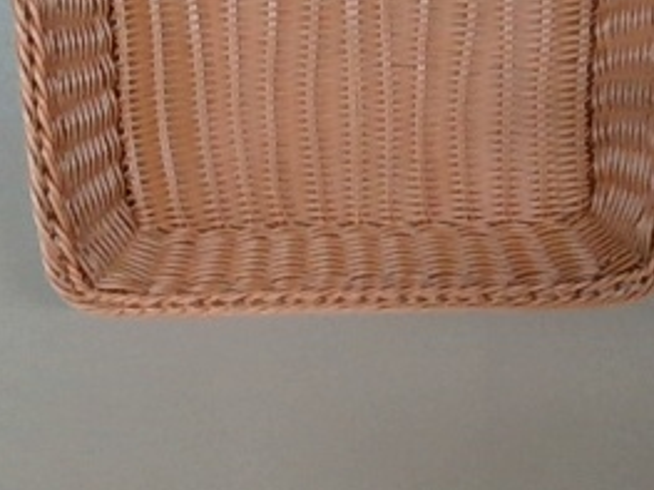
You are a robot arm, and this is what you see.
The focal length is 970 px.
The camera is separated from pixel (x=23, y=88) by 50.0 cm.
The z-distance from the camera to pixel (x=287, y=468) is 61.1 cm.
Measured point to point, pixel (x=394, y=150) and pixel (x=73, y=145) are 18.1 cm apart.
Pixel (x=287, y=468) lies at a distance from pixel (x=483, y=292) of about 18.4 cm.
